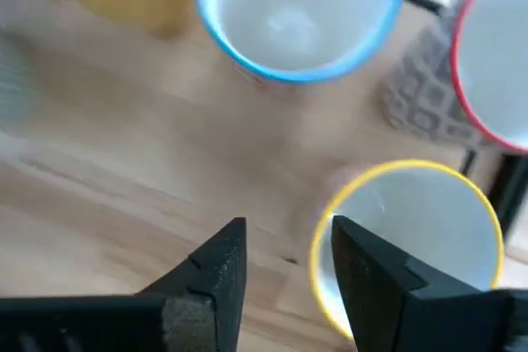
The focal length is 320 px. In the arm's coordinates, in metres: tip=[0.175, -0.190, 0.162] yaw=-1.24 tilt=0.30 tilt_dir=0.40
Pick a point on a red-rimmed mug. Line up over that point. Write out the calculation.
Red-rimmed mug: at (519, 79)
Going straight down, the gripper lands at: (278, 191)
Offset right in the picture ≈ 0.094 m
Offset up in the picture ≈ 0.058 m
Picture right, in the arm's axes = (cos(yaw), sin(yaw)) = (cos(-1.24), sin(-1.24)) = (0.325, -0.946)
Picture up, in the arm's axes = (-sin(yaw), cos(yaw)) = (0.946, 0.325)
Move = offset right × picture right + offset up × picture up = 0.094 × (0.325, -0.946) + 0.058 × (0.946, 0.325) = (0.085, -0.070) m
Goal = tip + move = (0.175, -0.190) + (0.085, -0.070) = (0.260, -0.260) m
Distance to move = √(0.085² + (-0.070)²) = 0.110 m
Lined up before the move (within 0.02 m)? 0.110 ≥ 0.02, so no
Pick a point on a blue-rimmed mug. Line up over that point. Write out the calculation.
Blue-rimmed mug: at (295, 35)
Going straight down, the gripper lands at: (278, 191)
Offset right in the picture ≈ 0.002 m
Offset up in the picture ≈ 0.073 m
Picture right, in the arm's axes = (cos(yaw), sin(yaw)) = (cos(-1.24), sin(-1.24)) = (0.325, -0.946)
Picture up, in the arm's axes = (-sin(yaw), cos(yaw)) = (0.946, 0.325)
Move = offset right × picture right + offset up × picture up = 0.002 × (0.325, -0.946) + 0.073 × (0.946, 0.325) = (0.070, 0.022) m
Goal = tip + move = (0.175, -0.190) + (0.070, 0.022) = (0.245, -0.168) m
Distance to move = √(0.070² + 0.022²) = 0.073 m
Lined up before the move (within 0.02 m)? 0.073 ≥ 0.02, so no
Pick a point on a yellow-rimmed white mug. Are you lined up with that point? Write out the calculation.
Yellow-rimmed white mug: at (422, 230)
Going straight down, the gripper lands at: (278, 191)
Offset right in the picture ≈ 0.058 m
Offset up in the picture ≈ -0.005 m
Picture right, in the arm's axes = (cos(yaw), sin(yaw)) = (cos(-1.24), sin(-1.24)) = (0.325, -0.946)
Picture up, in the arm's axes = (-sin(yaw), cos(yaw)) = (0.946, 0.325)
Move = offset right × picture right + offset up × picture up = 0.058 × (0.325, -0.946) + (-0.005) × (0.946, 0.325) = (0.014, -0.056) m
Goal = tip + move = (0.175, -0.190) + (0.014, -0.056) = (0.189, -0.246) m
Distance to move = √(0.014² + (-0.056)²) = 0.058 m
Lined up (within 0.02 m)? 0.058 ≥ 0.02, so no
